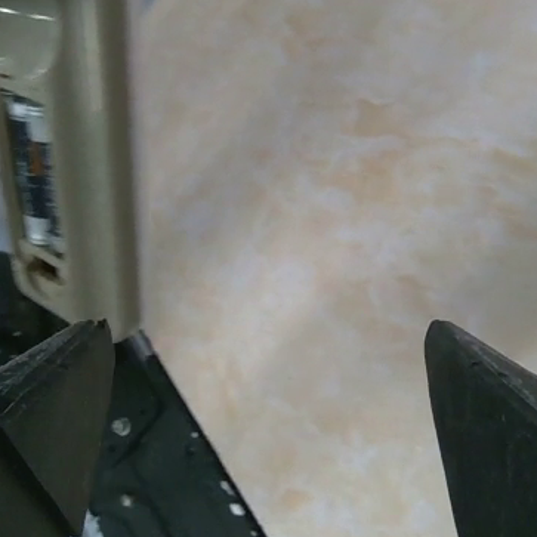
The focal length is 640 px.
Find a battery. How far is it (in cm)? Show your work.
Position in the image: (25, 113)
Edge pixels: (23, 96), (47, 245)
Span in the image = √((47 - 23)² + (245 - 96)²) = 151 px
Physical span ≈ 4.0 cm
Depth = focal length · physical span / span in the image = 640 · 4.0 / 151 = 17.0 cm
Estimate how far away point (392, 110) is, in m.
0.435
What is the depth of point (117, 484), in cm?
47.7
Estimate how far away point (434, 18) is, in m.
0.436
